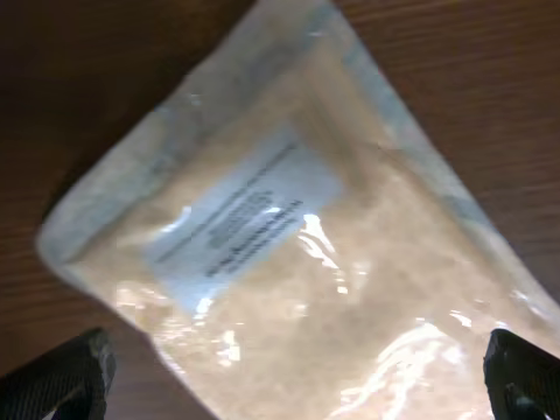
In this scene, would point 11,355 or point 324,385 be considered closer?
point 324,385

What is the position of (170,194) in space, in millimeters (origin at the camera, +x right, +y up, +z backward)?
(-41, 6, -146)

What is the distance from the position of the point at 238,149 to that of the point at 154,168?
0.033m

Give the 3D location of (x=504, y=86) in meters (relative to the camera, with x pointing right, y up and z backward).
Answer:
(0.087, 0.048, -0.142)

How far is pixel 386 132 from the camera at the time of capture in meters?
0.149

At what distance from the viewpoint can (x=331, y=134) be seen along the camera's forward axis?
0.148 meters

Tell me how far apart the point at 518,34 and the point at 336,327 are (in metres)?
0.135

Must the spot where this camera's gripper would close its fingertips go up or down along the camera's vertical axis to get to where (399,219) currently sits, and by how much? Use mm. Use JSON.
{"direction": "up", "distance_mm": 31}

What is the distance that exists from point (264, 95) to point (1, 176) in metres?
0.119

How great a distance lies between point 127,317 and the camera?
0.159m

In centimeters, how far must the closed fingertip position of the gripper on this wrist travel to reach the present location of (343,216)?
6.3

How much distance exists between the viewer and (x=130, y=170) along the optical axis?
14.6 centimetres

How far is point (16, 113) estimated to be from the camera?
163 mm

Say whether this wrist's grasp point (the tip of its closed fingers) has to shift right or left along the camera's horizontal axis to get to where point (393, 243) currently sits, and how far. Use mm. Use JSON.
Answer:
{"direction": "right", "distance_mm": 41}

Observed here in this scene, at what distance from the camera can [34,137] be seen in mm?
164

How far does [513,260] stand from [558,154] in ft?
0.151

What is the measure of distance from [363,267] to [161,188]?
0.277 feet

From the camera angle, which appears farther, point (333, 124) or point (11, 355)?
point (11, 355)

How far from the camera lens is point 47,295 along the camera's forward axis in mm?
175

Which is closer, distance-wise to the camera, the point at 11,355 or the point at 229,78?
the point at 229,78

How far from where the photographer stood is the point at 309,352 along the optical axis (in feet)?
0.516

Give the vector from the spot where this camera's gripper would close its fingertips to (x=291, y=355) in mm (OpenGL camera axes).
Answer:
(0, -26, -63)

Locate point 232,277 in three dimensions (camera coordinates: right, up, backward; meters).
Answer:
(-0.018, -0.026, -0.149)

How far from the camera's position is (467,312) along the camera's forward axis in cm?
15.7

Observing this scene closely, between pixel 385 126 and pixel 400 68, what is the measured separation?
23mm
